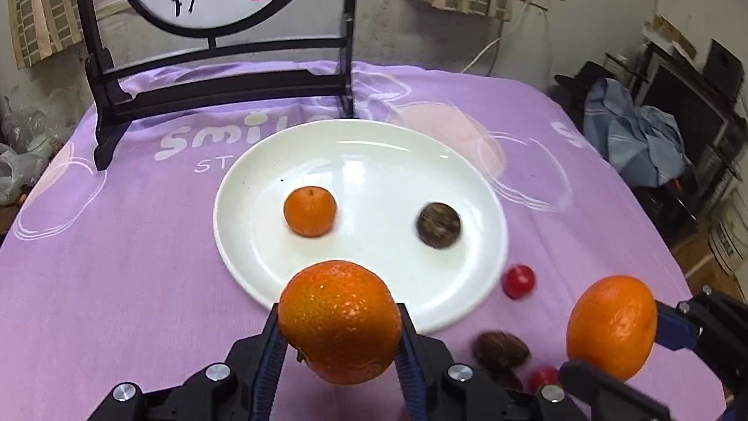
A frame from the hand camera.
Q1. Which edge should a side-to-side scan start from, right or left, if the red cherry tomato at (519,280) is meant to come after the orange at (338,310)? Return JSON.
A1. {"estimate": "left"}

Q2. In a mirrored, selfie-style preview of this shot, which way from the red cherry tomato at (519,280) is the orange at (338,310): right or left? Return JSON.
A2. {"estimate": "right"}

